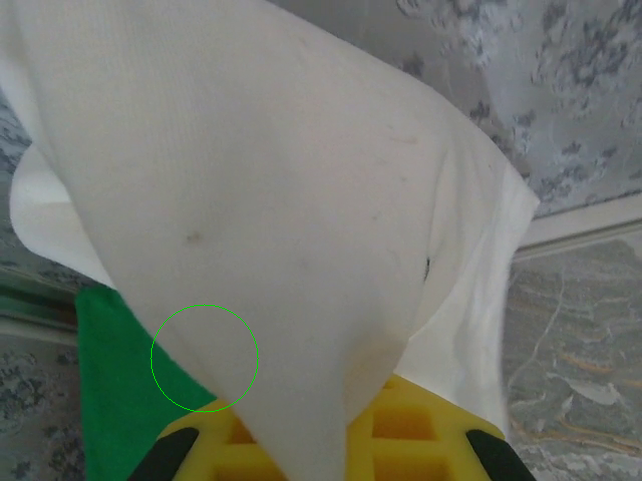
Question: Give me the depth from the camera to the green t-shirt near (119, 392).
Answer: Close to 12 inches.

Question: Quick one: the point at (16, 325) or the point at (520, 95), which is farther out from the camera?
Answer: Looks like the point at (16, 325).

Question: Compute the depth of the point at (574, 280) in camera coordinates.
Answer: Estimated at 12 inches.

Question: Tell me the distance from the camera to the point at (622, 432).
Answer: About 10 inches from the camera.

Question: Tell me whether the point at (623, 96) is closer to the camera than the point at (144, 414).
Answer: Yes

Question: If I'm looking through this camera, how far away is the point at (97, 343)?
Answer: The camera is 12 inches from the point at (97, 343).

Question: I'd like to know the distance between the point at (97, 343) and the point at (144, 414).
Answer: It's about 3 inches.

